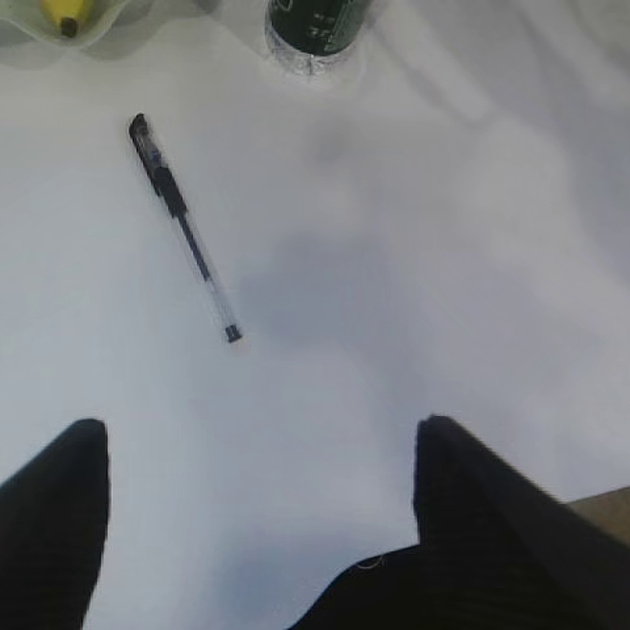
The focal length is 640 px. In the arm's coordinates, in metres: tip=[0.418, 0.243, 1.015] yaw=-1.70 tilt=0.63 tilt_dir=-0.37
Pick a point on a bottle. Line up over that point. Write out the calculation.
Bottle: at (310, 33)
Spot straight below the gripper: (181, 456)
Gap right in the image ≈ 0.066 m
Gap up in the image ≈ 0.243 m
Image right, in the arm's axes = (cos(yaw), sin(yaw)) = (cos(-1.70), sin(-1.70)) = (-0.129, -0.992)
Image up, in the arm's axes = (-sin(yaw), cos(yaw)) = (0.992, -0.129)
Move = gap right × image right + gap up × image up = 0.066 × (-0.129, -0.992) + 0.243 × (0.992, -0.129) = (0.233, -0.097) m
Goal = tip + move = (0.418, 0.243) + (0.233, -0.097) = (0.651, 0.146) m
Distance to move = √(0.233² + (-0.097)²) = 0.252 m
Already lined up (within 0.02 m)? 0.252 ≥ 0.02, so no
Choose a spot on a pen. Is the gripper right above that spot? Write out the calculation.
Pen: at (155, 167)
Spot straight below the gripper: (181, 456)
Gap right in the image ≈ -0.021 m
Gap up in the image ≈ 0.169 m
Image right, in the arm's axes = (cos(yaw), sin(yaw)) = (cos(-1.70), sin(-1.70)) = (-0.129, -0.992)
Image up, in the arm's axes = (-sin(yaw), cos(yaw)) = (0.992, -0.129)
Move = gap right × image right + gap up × image up = -0.021 × (-0.129, -0.992) + 0.169 × (0.992, -0.129) = (0.170, -0.001) m
Goal = tip + move = (0.418, 0.243) + (0.170, -0.001) = (0.588, 0.242) m
Distance to move = √(0.170² + (-0.001)²) = 0.170 m
Lined up (within 0.02 m)? 0.170 ≥ 0.02, so no
